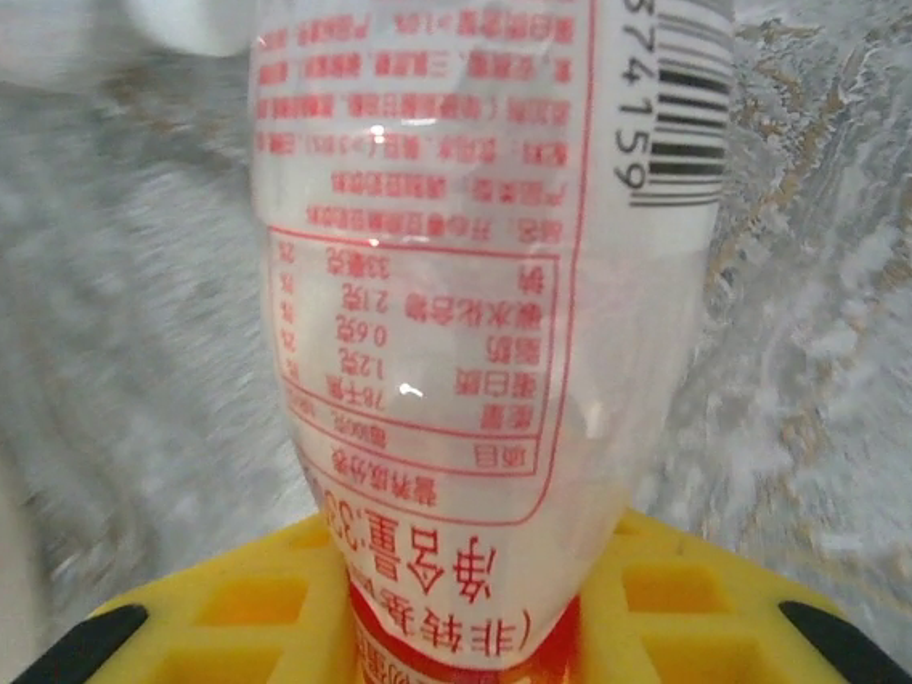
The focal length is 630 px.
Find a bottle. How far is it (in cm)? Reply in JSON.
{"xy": [469, 233], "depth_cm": 5.4}
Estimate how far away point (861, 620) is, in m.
0.155
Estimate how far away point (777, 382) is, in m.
0.158
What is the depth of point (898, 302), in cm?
15.2
